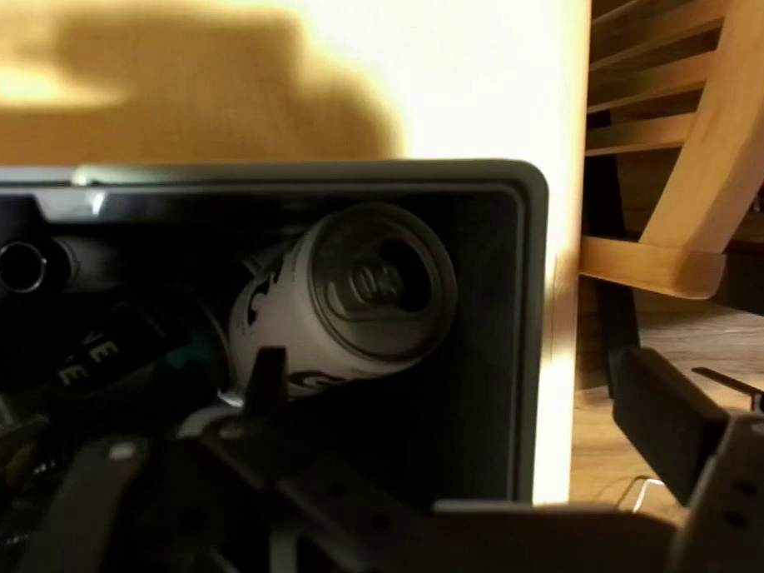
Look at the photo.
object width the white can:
5 centimetres
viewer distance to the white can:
19 centimetres
